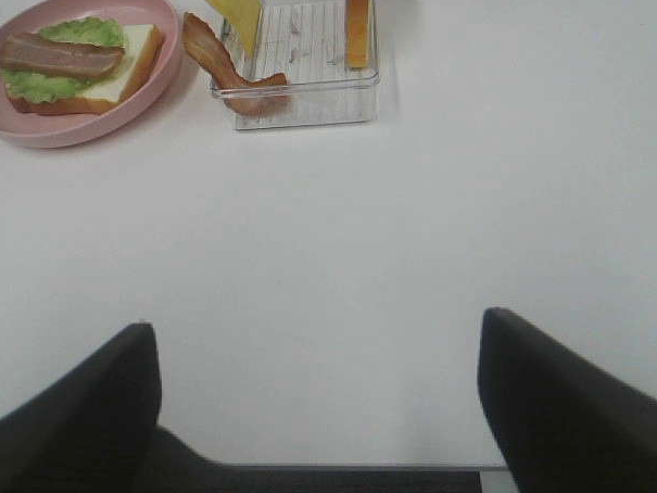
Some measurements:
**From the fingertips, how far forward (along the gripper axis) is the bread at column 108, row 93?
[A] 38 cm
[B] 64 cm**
[A] 38 cm

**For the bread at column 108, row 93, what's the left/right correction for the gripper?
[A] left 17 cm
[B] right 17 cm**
[A] left 17 cm

